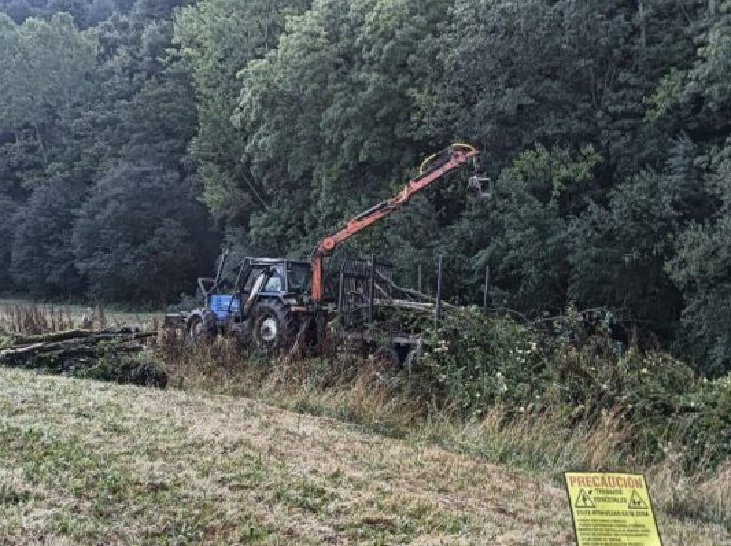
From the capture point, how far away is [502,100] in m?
20.4

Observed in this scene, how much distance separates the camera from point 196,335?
12593 mm

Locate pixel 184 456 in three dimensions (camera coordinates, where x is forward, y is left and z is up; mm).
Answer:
(4614, 1126, -1143)

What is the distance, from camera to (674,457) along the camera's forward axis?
5.99 meters

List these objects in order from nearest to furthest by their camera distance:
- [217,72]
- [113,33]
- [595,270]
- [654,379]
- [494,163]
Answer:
[654,379]
[595,270]
[494,163]
[217,72]
[113,33]

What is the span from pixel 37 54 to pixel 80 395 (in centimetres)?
4518

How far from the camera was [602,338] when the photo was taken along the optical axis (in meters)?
8.54

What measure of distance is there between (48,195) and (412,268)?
1070 inches

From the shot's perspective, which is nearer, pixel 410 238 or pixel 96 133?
pixel 410 238

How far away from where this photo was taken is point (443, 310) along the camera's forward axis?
9975 mm

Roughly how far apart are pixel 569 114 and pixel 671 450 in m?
15.9

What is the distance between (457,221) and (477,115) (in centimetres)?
359

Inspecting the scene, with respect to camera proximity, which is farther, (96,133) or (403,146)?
(96,133)

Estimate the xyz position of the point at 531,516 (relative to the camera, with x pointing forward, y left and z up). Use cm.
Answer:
(434, -100, -146)

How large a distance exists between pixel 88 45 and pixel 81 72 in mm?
1687

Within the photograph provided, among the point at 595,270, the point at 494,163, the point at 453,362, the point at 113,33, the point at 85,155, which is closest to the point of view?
the point at 453,362

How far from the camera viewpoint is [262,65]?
25.8 meters

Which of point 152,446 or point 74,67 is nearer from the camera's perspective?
point 152,446

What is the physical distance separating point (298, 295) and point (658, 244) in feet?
30.1

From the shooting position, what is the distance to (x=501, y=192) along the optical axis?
20.7 meters

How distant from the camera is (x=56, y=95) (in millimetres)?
45957

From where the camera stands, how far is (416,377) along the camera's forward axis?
28.0 feet

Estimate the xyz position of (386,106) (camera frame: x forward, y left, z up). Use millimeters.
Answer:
(23539, -688, 5453)
